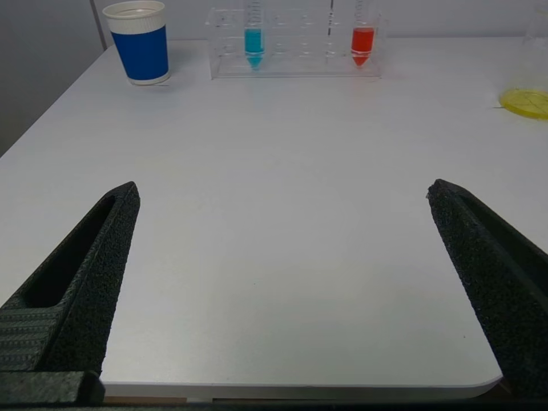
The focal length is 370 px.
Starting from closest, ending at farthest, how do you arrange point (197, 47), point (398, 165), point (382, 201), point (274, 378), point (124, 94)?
point (274, 378), point (382, 201), point (398, 165), point (124, 94), point (197, 47)

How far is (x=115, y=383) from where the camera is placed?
0.682 feet

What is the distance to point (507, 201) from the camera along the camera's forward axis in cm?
32.2

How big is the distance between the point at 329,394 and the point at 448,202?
14.8cm

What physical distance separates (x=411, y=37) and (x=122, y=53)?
0.49 meters

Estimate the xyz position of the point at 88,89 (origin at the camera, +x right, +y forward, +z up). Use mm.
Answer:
(-254, 491, 159)

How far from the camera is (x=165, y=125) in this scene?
16.46 inches

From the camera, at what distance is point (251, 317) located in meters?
0.24

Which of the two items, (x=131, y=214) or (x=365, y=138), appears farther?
(x=365, y=138)

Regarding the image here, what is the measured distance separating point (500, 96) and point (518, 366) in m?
0.47

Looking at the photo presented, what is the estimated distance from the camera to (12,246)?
0.28m

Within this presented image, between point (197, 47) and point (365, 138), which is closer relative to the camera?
point (365, 138)

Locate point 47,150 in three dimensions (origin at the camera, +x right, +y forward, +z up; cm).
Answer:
(-24.3, 38.3, 5.9)

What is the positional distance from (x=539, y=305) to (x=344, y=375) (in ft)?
0.52

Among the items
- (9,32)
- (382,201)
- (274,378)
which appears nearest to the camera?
(274,378)

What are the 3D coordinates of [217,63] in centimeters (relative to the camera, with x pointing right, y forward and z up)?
(-8.2, 52.3, 20.5)

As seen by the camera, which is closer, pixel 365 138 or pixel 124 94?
pixel 365 138

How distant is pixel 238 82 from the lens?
0.51m

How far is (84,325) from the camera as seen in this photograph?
0.08m

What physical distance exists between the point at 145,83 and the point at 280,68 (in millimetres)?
190

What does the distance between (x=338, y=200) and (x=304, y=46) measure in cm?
32.5

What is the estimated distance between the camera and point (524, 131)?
40.8 cm

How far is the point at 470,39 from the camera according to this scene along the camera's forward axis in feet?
2.12
